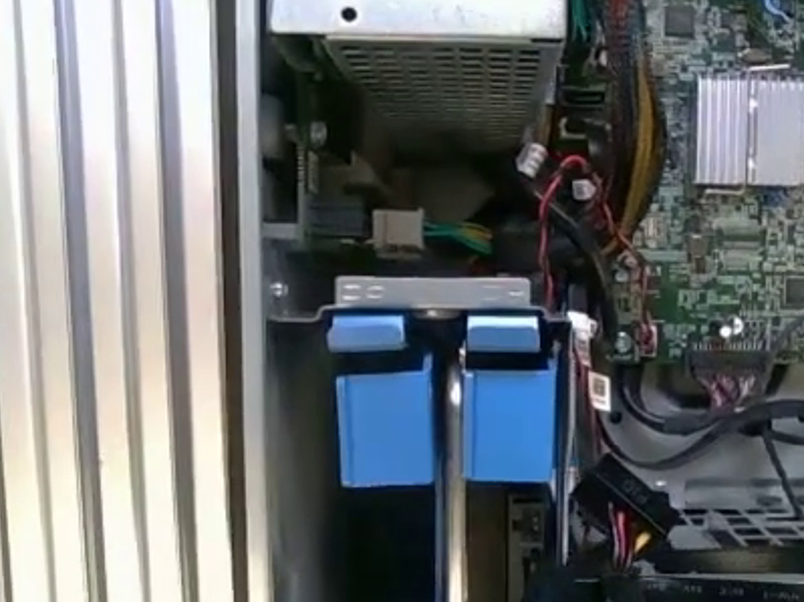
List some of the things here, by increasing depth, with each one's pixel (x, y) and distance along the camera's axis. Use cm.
- ribbed metal panel: [444, 95]; 21.8 cm
- colored wire bundle: [474, 236]; 25.7 cm
- black cable: [625, 377]; 32.5 cm
- black cable: [694, 449]; 33.3 cm

